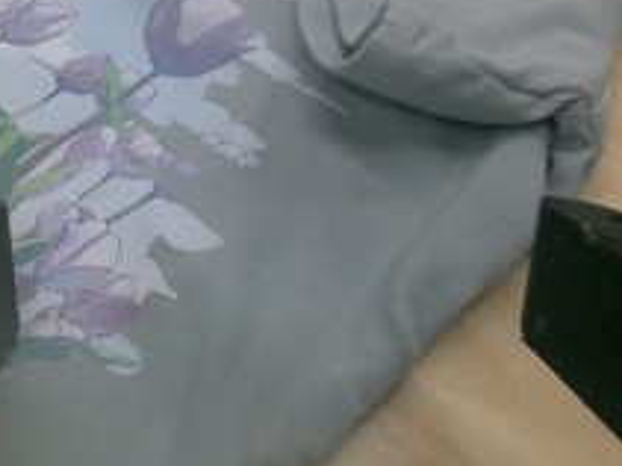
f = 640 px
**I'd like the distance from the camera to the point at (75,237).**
It's about 14.7 centimeters away.

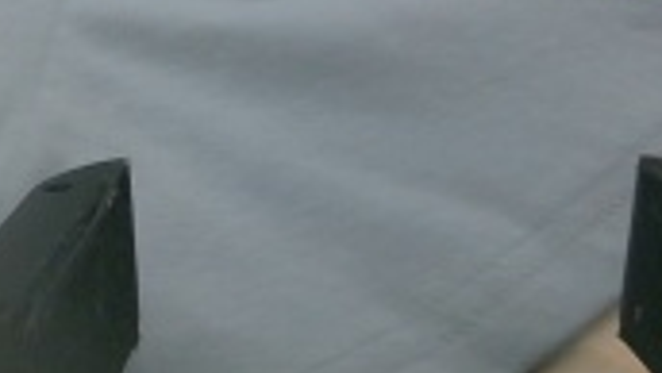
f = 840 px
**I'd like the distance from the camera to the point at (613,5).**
It's about 16.5 centimeters away.

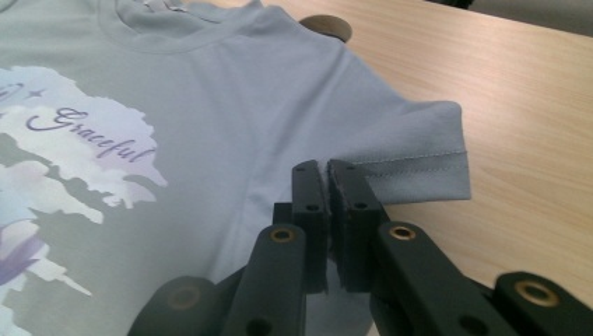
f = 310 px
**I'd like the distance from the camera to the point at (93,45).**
It's about 25.0 centimeters away.

